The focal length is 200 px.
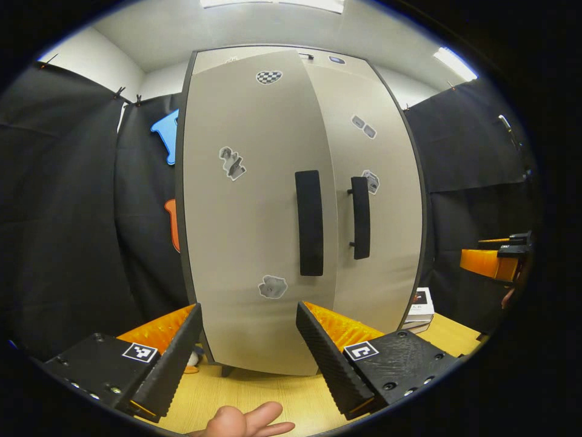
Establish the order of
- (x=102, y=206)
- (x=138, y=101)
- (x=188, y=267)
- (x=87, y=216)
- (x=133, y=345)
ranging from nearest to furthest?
(x=133, y=345) → (x=188, y=267) → (x=87, y=216) → (x=102, y=206) → (x=138, y=101)

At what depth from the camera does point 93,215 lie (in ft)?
1.545

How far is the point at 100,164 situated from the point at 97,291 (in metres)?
0.637

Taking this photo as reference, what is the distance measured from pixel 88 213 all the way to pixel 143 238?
31.4cm

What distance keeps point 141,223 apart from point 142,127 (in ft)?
1.850

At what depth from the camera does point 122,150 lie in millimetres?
605

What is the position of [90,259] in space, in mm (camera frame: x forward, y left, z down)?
(437, 786, 190)

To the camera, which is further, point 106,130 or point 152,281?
point 152,281

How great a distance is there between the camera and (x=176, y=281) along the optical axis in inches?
31.76

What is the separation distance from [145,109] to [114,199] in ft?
1.873

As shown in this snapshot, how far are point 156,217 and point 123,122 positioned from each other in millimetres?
622

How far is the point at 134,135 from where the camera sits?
632 mm

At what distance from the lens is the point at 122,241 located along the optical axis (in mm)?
647

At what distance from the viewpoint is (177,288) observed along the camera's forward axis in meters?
0.808

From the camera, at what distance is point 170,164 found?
0.761 metres

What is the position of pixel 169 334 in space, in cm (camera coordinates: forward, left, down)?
(7.1, 6.1, 7.2)

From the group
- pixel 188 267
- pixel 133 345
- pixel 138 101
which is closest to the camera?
pixel 133 345

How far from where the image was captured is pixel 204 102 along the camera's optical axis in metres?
0.254

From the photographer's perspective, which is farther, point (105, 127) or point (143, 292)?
point (143, 292)

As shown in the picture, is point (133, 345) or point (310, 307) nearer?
point (133, 345)

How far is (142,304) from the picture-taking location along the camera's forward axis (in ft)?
2.315

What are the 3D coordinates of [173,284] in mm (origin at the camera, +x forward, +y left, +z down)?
(800, 582, 391)

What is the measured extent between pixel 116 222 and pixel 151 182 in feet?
0.913
